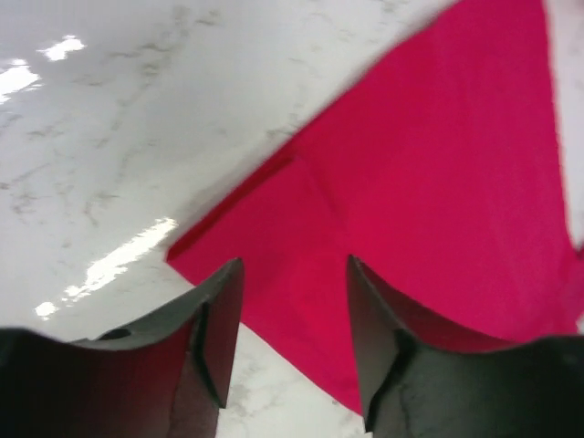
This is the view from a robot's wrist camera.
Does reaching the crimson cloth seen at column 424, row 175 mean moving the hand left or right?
Right
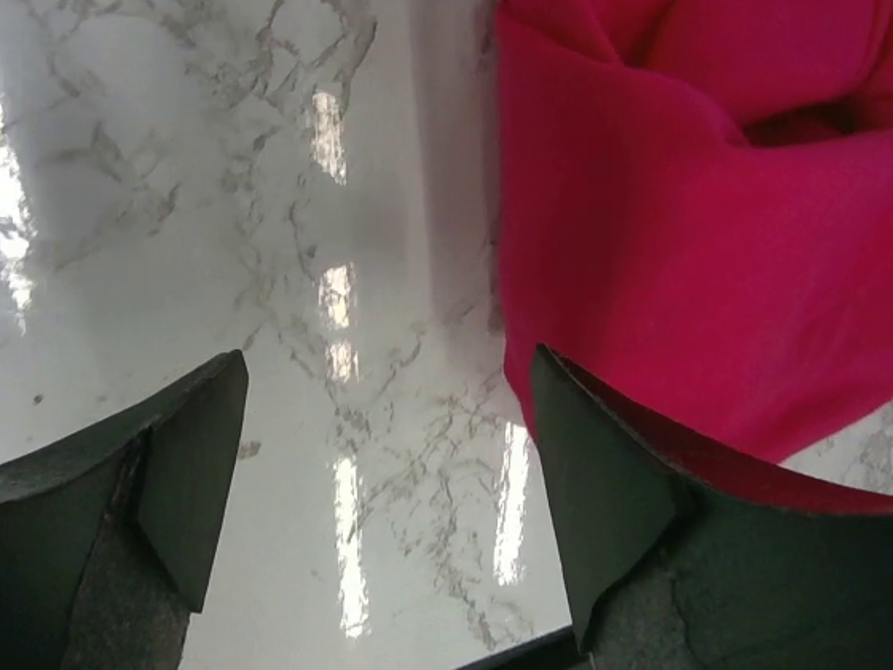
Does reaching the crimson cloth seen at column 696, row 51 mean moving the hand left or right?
Right
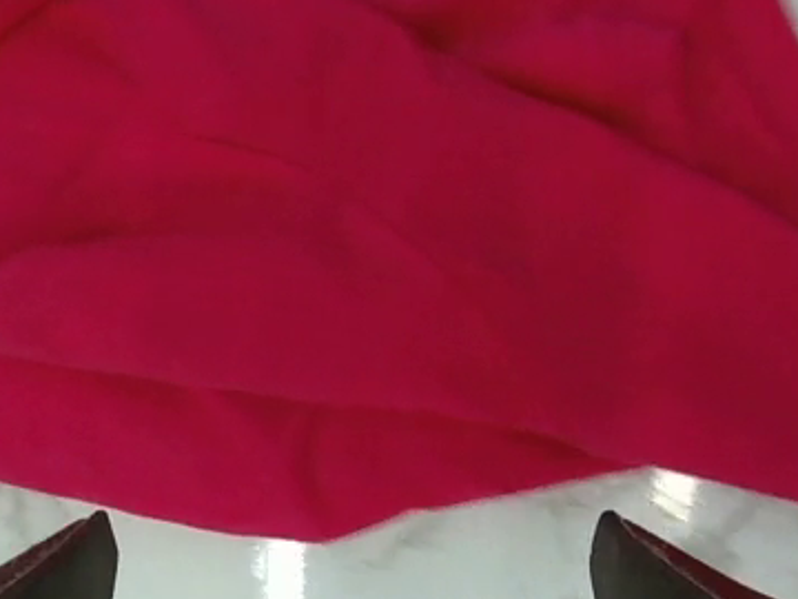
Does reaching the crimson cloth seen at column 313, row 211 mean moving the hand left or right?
Left
